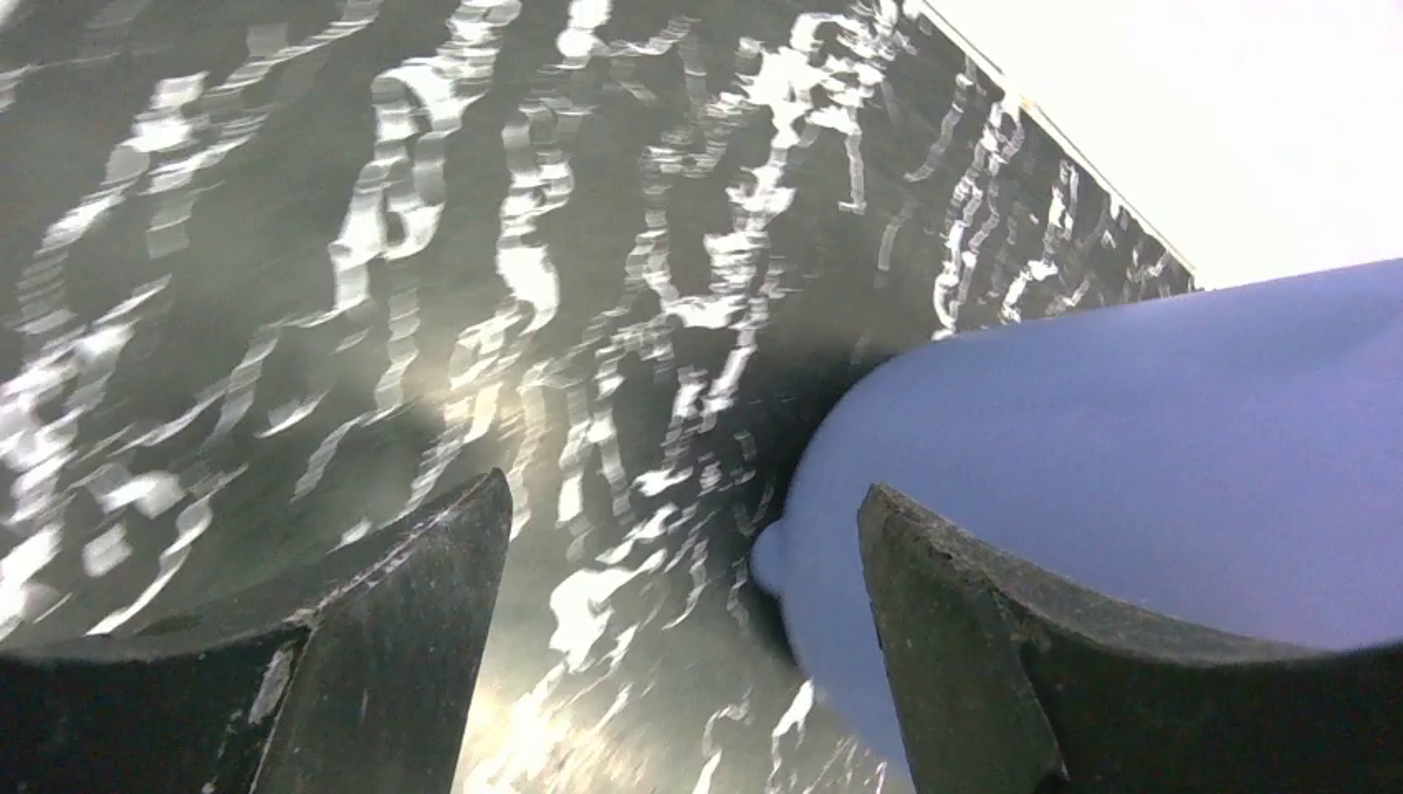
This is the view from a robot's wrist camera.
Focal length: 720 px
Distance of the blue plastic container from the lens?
About 15.5 cm.
